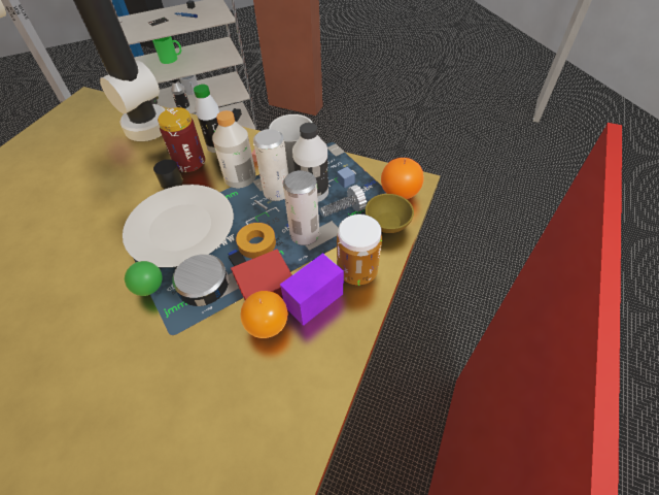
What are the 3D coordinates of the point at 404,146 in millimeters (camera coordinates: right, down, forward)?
(412, -552, 2319)

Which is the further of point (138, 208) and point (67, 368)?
point (138, 208)

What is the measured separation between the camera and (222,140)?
0.76m

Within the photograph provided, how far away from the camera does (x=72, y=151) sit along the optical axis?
929mm

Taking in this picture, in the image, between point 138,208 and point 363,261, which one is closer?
point 363,261

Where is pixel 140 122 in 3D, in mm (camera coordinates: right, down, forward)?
(-420, -279, 925)

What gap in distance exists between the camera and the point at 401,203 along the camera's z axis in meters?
0.78

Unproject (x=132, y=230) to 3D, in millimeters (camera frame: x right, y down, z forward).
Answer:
(-360, -31, 760)

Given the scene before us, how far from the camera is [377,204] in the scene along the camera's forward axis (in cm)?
78.0

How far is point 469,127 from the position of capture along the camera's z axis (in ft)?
7.92

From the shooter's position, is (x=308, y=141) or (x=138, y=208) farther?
(x=138, y=208)

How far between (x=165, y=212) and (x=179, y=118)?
0.601ft

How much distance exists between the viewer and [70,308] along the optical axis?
2.217ft

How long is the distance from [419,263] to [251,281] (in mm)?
1270

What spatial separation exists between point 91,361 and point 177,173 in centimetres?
38.7

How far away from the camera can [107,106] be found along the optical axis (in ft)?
3.39

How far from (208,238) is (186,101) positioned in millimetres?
1714

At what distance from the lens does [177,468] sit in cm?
52.8

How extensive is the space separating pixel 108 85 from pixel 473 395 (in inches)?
43.27

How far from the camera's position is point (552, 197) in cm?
205.8

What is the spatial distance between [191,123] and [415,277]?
121.8cm
